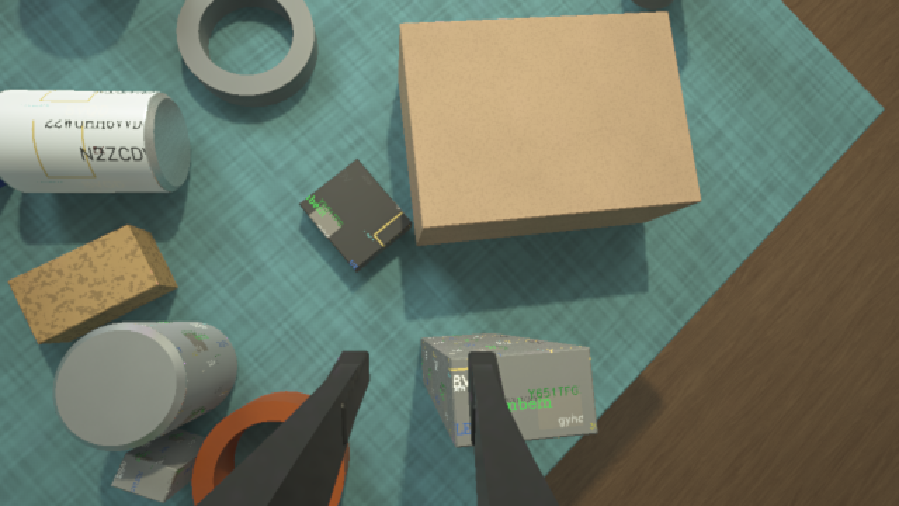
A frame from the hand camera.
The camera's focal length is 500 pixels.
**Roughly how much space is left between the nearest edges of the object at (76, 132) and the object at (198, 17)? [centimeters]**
3

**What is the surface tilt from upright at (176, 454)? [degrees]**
0

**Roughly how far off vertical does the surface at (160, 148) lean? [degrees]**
1

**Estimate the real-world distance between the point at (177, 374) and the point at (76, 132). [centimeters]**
19

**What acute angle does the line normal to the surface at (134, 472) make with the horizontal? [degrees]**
90

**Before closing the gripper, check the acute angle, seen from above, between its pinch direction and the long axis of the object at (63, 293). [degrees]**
29

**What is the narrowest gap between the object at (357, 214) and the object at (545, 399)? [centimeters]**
8

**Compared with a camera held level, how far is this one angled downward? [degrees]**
80

